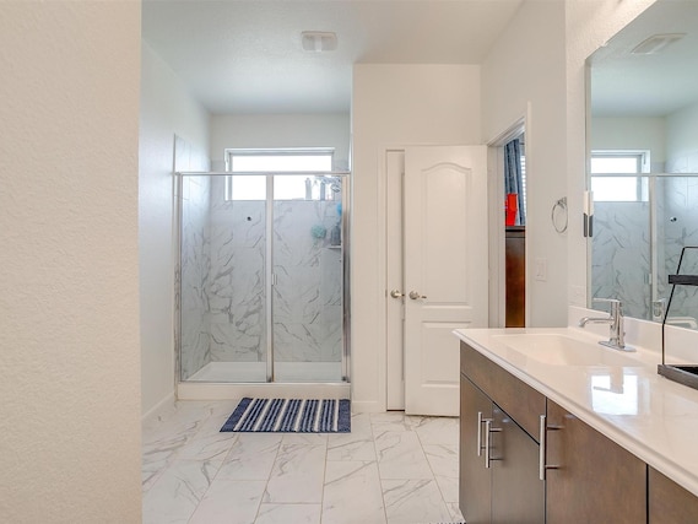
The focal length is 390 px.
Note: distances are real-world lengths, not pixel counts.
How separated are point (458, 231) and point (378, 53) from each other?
4.74 ft

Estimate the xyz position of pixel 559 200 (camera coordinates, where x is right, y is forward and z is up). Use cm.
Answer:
(103, 190, 30)

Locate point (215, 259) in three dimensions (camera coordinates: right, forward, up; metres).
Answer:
(-1.23, 3.62, 0.02)

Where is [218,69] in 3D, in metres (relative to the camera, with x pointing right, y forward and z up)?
(-1.05, 3.18, 1.56)

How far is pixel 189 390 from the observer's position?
3.32 meters

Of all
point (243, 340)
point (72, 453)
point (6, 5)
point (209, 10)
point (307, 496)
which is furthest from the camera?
point (243, 340)

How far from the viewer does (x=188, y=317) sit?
345cm

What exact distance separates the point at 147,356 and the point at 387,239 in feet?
6.47

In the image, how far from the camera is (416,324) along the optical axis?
2.95m

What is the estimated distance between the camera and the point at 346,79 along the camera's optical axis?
11.0ft

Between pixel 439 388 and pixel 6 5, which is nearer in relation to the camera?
pixel 6 5

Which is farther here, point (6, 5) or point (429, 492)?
point (429, 492)

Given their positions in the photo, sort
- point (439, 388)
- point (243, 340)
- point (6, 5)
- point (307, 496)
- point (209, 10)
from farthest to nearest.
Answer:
point (243, 340) > point (439, 388) > point (209, 10) > point (307, 496) > point (6, 5)

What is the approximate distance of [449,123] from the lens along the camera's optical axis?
3059mm

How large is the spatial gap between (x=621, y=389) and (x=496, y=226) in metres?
2.14

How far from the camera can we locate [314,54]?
2.93 meters

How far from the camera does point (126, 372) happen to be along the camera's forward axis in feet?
2.80

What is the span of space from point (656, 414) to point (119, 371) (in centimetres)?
110

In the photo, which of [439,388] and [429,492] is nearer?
[429,492]

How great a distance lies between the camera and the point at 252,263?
3.56 meters

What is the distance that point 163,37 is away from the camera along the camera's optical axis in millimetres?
2731

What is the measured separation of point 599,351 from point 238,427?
89.8 inches

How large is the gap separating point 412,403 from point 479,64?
2.64 metres
